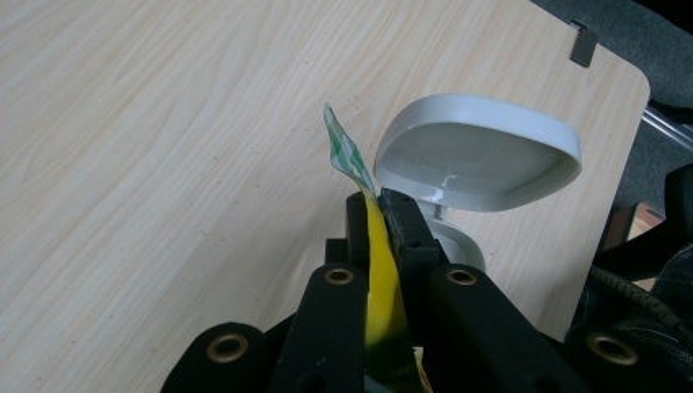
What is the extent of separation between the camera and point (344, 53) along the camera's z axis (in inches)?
12.65

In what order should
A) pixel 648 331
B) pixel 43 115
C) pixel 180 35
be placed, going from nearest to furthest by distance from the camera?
pixel 648 331, pixel 43 115, pixel 180 35

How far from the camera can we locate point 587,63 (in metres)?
0.362

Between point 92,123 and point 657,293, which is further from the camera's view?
point 92,123

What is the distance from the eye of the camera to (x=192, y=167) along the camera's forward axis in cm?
27.6

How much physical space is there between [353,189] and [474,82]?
16.0 cm

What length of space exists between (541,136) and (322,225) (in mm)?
188

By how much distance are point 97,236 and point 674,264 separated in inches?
15.70

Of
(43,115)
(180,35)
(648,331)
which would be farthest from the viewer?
(180,35)

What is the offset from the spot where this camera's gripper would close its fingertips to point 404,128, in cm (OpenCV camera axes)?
(1.1, -3.2, 1.4)

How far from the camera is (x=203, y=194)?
272 millimetres

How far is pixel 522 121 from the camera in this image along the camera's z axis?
0.385ft

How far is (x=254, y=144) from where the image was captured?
288mm

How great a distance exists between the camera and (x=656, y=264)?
420 millimetres

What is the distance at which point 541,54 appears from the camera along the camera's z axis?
14.03 inches

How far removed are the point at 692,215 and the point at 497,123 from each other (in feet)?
1.077

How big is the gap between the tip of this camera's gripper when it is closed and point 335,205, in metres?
0.174

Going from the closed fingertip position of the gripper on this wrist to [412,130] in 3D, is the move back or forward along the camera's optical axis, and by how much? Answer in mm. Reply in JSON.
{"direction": "forward", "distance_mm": 19}

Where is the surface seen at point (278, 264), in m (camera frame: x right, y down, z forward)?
(-0.051, 0.051, 0.268)

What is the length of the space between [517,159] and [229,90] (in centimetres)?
23.7

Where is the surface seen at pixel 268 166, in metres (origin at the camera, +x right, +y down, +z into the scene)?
(-0.063, -0.025, 0.285)

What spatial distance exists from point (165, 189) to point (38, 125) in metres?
0.107

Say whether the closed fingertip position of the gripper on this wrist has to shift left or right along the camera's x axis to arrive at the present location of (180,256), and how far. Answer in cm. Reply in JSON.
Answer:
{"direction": "left", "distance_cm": 13.1}

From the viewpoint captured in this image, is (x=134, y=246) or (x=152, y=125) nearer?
(x=134, y=246)

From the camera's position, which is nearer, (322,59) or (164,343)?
(164,343)

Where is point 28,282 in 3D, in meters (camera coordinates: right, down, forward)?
(-0.216, 0.058, 0.239)

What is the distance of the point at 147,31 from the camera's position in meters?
0.298
